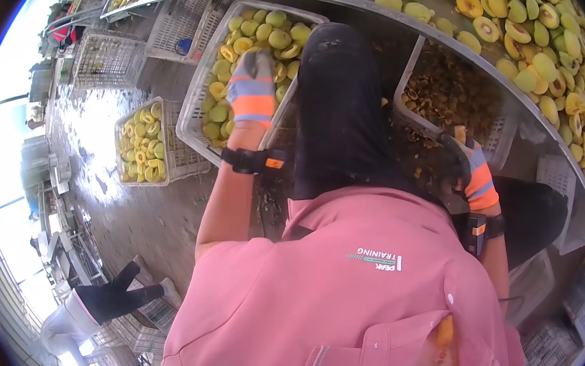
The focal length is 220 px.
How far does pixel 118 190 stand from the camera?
155.1 centimetres

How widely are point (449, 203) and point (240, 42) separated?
3.111 feet

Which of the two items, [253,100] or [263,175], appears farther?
[263,175]

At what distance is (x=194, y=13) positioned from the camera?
826 mm

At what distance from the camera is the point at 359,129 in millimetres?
328

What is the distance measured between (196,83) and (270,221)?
651 mm

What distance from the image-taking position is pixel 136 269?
4.997 feet

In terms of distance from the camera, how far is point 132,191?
1416 mm

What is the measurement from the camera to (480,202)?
0.265 metres

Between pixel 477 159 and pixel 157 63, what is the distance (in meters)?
1.530

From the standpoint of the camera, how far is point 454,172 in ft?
1.019

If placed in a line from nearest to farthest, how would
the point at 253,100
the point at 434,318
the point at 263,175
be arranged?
the point at 434,318 < the point at 253,100 < the point at 263,175

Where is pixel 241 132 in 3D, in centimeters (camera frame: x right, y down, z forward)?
(-7.6, -7.5, 31.6)

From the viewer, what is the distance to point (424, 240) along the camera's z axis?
200mm

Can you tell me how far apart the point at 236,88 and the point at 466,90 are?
66.5 cm

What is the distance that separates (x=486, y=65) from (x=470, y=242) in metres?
0.311

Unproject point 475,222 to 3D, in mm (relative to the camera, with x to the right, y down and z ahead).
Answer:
(283, 60, 245)

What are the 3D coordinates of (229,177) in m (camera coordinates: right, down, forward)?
(-0.098, -0.009, 0.326)

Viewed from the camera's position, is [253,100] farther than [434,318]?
Yes

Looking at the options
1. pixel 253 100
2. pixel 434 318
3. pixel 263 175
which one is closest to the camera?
pixel 434 318

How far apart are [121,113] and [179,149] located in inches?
46.81

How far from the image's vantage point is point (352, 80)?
29.9 cm
